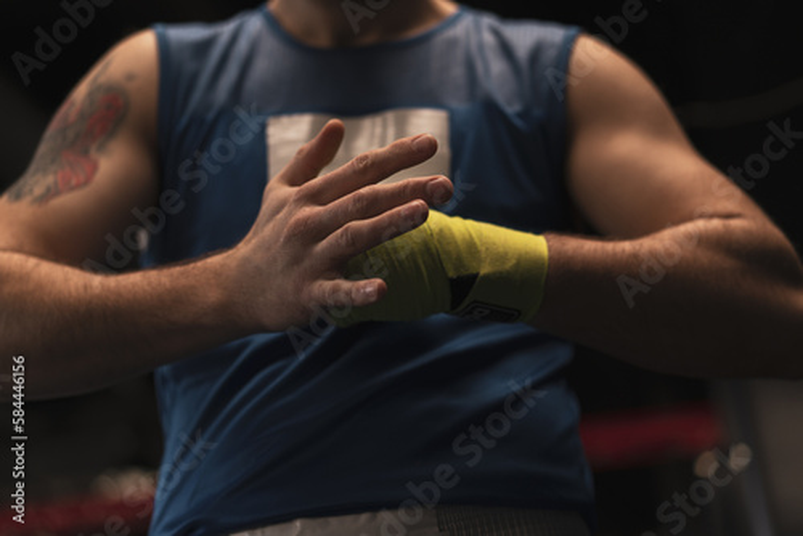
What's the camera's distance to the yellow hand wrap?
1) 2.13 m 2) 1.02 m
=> 2
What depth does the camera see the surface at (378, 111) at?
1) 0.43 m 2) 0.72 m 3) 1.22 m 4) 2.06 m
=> 3
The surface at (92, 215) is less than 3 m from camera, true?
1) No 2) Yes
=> 2
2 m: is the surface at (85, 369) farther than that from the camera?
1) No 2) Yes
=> 1
